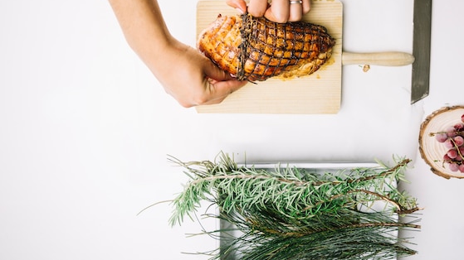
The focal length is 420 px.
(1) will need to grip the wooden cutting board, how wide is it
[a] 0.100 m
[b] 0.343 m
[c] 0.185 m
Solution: c
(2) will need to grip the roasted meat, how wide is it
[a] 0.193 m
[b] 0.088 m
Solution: b
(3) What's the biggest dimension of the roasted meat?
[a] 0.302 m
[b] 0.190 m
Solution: b
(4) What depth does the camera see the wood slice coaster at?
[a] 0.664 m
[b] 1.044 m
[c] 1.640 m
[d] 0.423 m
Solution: a
